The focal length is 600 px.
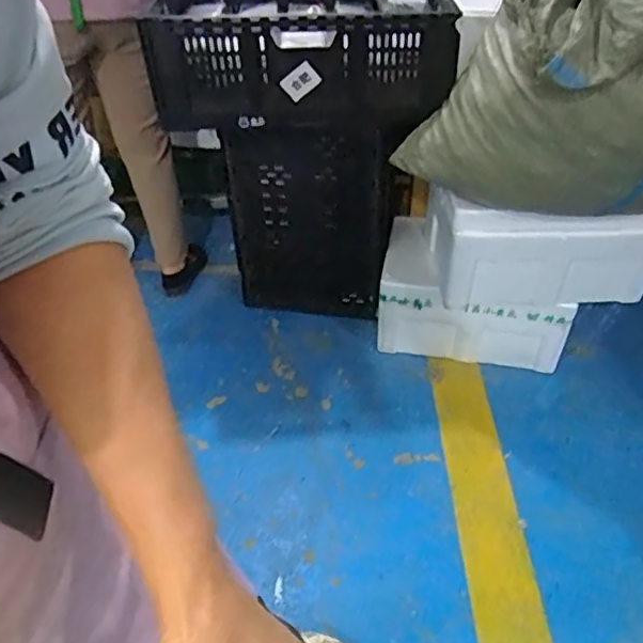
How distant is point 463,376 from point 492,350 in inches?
4.30

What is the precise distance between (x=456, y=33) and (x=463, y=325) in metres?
0.672

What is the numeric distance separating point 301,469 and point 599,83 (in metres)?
0.961

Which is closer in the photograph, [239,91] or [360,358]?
[239,91]

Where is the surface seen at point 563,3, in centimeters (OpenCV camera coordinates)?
(37.2, -48.8, 86.4)

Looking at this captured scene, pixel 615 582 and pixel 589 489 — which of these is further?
pixel 589 489

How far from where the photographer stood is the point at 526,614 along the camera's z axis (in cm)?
104.5

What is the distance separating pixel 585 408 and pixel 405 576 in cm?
59.6

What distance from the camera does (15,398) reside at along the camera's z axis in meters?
0.328

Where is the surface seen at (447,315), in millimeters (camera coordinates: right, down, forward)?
(311, -15, 1450)

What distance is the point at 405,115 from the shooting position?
1.147m

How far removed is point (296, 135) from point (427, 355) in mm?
655

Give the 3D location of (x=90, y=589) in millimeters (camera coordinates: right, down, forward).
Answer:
(-165, 192, 454)

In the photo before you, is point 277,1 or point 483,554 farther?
point 277,1

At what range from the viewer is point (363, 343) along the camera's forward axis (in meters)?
1.531

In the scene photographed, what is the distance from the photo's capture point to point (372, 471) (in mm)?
1316

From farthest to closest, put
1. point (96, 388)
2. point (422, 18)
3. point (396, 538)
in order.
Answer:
point (396, 538)
point (422, 18)
point (96, 388)

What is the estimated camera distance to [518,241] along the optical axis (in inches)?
47.46

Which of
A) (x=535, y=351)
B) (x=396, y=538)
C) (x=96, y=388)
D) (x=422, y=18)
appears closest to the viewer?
(x=96, y=388)

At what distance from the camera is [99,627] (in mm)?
466

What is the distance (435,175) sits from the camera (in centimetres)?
112.2

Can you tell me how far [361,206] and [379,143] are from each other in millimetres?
215

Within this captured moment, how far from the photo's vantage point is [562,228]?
46.25 inches
